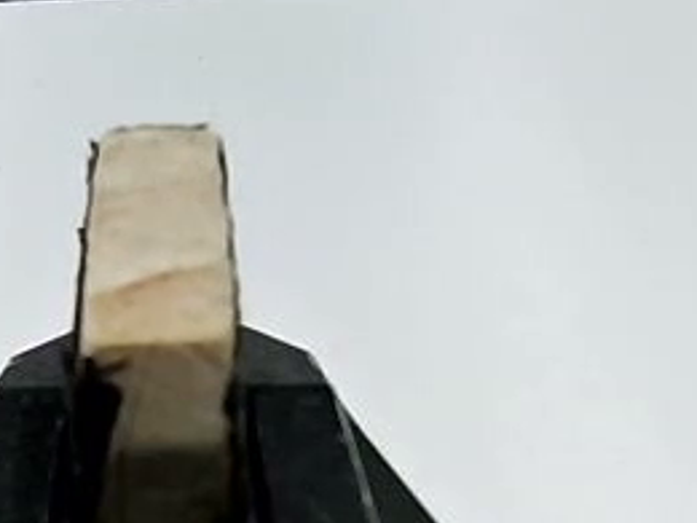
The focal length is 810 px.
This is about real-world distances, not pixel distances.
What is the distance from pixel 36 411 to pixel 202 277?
0.74 inches

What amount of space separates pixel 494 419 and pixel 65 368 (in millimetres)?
156

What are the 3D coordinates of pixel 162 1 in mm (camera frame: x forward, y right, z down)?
(327, -75, -106)

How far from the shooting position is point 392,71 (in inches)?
11.93

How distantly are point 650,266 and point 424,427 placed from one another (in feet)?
0.28

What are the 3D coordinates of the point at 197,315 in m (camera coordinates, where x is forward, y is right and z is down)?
(0.067, -0.013, 0.004)

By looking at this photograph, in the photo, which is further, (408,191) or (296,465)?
(408,191)

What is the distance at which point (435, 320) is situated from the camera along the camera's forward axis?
23.2 centimetres

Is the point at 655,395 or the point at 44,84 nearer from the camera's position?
the point at 655,395

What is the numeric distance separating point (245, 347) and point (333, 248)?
6.53 inches

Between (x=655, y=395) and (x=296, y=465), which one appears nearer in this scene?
(x=296, y=465)

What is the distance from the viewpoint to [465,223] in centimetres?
25.6

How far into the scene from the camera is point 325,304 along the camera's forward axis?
23.2 cm

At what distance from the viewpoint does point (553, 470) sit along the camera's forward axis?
20.5cm

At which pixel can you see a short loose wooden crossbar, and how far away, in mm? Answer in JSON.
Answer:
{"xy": [154, 291], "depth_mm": 68}

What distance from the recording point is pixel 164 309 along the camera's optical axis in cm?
6.7

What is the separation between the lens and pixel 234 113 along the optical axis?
0.28 metres

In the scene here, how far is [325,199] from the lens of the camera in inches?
10.22
